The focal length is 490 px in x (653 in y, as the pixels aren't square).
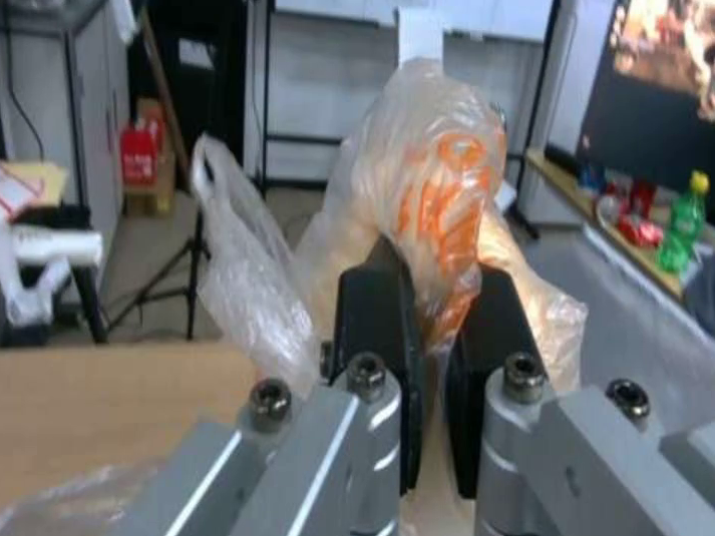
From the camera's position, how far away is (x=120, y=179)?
2.245 meters

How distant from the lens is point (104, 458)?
1.677ft

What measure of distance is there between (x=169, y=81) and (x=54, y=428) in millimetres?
2145

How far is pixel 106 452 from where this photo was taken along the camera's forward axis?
0.517m

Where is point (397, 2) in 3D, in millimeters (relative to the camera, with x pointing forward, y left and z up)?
(2315, -196, 966)

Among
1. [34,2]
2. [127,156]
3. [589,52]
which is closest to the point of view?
[34,2]

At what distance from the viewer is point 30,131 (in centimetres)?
142.2

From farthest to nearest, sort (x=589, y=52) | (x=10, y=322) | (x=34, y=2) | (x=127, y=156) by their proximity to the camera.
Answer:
(x=589, y=52) > (x=127, y=156) > (x=34, y=2) > (x=10, y=322)

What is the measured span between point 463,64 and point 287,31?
0.984 meters

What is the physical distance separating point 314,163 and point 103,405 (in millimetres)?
2264

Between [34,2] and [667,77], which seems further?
[34,2]

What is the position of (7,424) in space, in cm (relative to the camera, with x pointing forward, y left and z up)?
(52.3, 36.1, -12.1)

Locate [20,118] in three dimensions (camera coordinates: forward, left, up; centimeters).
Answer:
(138.9, 94.4, 31.6)

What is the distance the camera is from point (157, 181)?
2.345 m

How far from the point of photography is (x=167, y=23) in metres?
2.307

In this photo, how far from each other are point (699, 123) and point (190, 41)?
212.9 centimetres

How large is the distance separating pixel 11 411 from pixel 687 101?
1.262 m

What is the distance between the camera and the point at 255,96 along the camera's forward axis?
100.28 inches

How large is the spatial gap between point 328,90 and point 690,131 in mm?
1882

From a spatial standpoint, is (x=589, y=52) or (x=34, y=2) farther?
(x=589, y=52)

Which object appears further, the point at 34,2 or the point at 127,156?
the point at 127,156

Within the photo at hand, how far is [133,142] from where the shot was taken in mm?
2247

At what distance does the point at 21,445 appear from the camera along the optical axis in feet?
1.668
